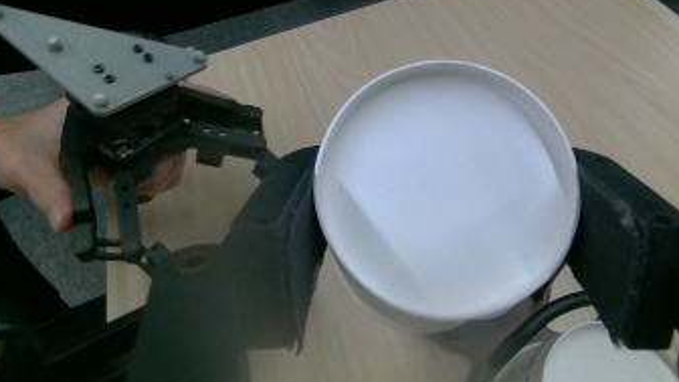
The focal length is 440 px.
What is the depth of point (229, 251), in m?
0.07
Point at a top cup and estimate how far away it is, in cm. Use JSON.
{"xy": [445, 186], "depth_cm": 8.5}
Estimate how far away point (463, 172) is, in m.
0.09
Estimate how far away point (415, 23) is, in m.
0.49
